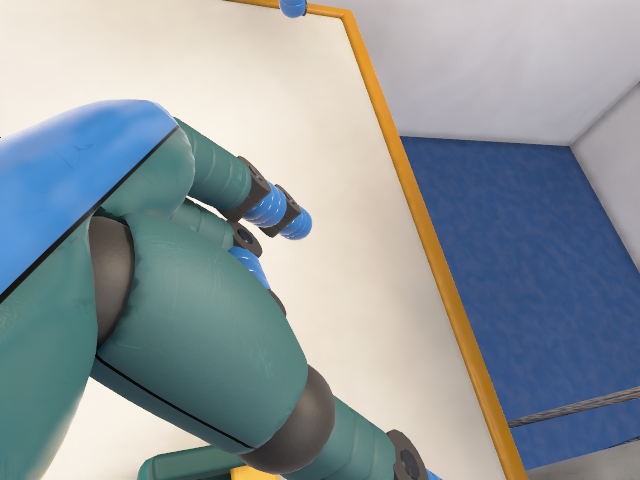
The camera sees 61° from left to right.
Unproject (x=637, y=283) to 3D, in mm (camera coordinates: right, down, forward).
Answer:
(1163, 159, 1981)

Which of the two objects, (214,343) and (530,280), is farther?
(530,280)

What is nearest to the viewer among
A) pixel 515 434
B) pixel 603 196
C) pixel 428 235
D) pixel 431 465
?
pixel 431 465

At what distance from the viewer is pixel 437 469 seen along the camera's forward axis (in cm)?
44.5

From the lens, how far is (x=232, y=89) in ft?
1.932

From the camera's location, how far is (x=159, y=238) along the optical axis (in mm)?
86

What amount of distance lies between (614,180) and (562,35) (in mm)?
697

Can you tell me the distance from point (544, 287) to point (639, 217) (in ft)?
1.772

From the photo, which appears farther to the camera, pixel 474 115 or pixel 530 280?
pixel 474 115

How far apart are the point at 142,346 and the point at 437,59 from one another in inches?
67.69

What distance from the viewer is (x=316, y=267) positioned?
19.94 inches

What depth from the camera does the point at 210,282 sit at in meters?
0.087

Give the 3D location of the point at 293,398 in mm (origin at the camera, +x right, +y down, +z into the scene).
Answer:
(-5, 29, 98)

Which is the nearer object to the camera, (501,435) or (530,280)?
(501,435)

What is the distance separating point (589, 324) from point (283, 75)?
5.131 ft

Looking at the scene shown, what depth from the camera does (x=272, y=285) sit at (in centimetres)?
48.1

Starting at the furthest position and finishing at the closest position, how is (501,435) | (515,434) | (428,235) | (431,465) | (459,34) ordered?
(459,34) > (515,434) > (428,235) > (501,435) > (431,465)

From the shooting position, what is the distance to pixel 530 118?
6.718 ft

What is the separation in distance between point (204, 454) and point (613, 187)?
2.187 metres

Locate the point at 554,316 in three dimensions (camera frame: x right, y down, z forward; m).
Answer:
(0.761, 0.248, 1.756)

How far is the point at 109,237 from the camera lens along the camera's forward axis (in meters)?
0.083

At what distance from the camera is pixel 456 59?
1.676 m
